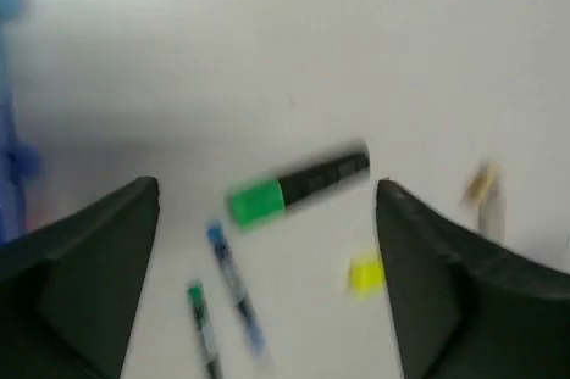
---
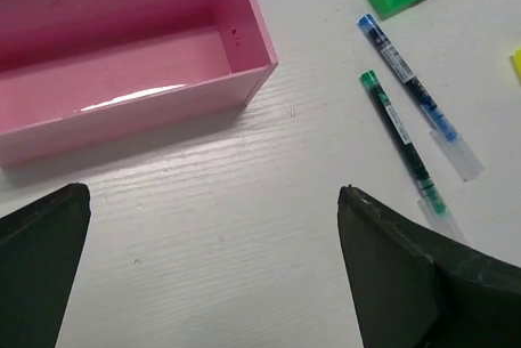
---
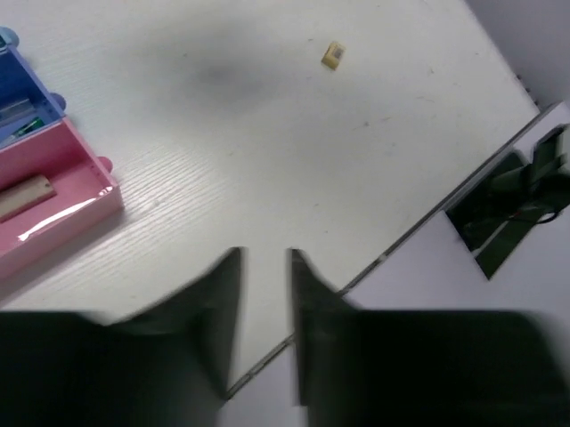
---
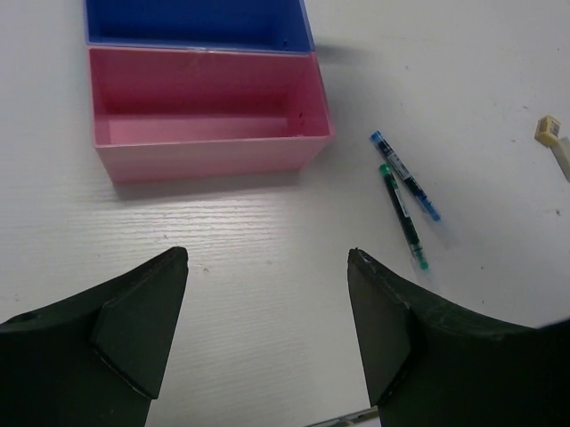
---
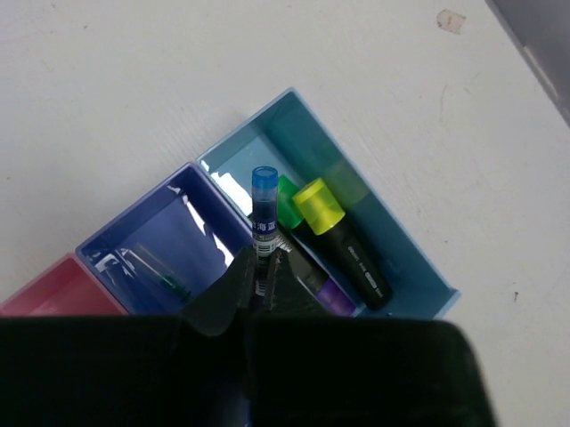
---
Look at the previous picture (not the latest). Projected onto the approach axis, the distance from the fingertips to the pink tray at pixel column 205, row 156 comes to 12 centimeters.
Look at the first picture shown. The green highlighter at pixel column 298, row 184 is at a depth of 32 centimeters.
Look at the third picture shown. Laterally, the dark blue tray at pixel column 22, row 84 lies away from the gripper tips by 24 centimeters to the left.
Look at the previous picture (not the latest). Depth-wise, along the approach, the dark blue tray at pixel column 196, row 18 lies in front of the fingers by 26 centimeters.
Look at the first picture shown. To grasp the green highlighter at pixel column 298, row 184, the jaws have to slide right.
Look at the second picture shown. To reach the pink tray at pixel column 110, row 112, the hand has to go left.
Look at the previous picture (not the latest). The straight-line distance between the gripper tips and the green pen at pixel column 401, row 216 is 24 centimeters.
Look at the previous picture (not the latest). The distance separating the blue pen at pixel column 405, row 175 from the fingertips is 26 centimeters.
